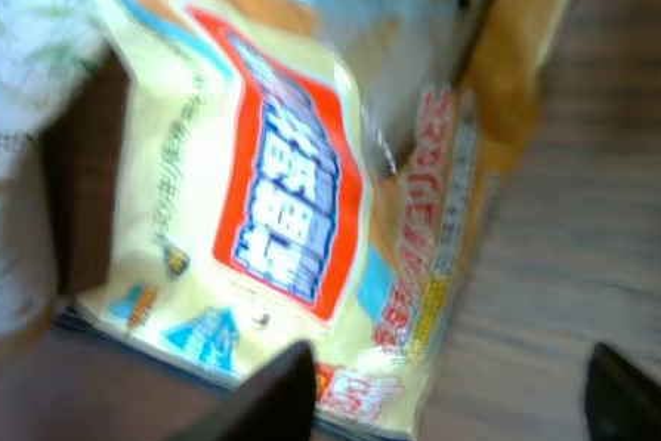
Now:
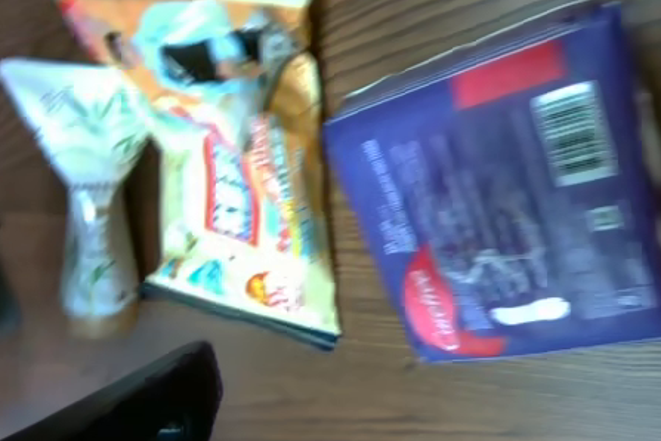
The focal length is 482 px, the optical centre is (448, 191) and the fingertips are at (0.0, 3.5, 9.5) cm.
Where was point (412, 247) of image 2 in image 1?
out of view
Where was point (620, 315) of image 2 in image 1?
out of view
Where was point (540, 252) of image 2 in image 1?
out of view
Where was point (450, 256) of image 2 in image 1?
out of view
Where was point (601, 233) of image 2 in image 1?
out of view
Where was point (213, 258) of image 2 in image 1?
[222, 307]
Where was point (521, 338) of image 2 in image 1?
out of view
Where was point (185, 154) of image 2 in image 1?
[193, 105]
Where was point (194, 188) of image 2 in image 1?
[201, 176]
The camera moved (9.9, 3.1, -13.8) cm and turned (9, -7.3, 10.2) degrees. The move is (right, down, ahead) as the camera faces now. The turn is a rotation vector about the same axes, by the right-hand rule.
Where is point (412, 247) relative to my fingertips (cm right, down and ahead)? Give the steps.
Match in image 1: out of view, so can't triangulate
Depth: about 19.6 cm
Right of the camera = (x - centre x) * depth / focal length = (412 - 448) * 19.6 / 482 = -1.5 cm
Down from the camera = (y - centre y) * depth / focal length = (247 - 191) * 19.6 / 482 = 2.3 cm
From the fingertips = (right, down, depth) - fingertips = (-1.5, 2.3, 19.6) - (0.0, 3.5, 9.5) = (-1.5, -1.2, 10.1) cm
Between the fingers? no
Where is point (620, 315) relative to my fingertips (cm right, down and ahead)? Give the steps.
Match in image 1: out of view, so can't triangulate
Depth: about 17.6 cm
Right of the camera = (x - centre x) * depth / focal length = (620 - 448) * 17.6 / 482 = 6.3 cm
Down from the camera = (y - centre y) * depth / focal length = (315 - 191) * 17.6 / 482 = 4.5 cm
From the fingertips = (right, down, depth) - fingertips = (6.3, 4.5, 17.6) - (0.0, 3.5, 9.5) = (6.3, 1.0, 8.1) cm
Between the fingers? no
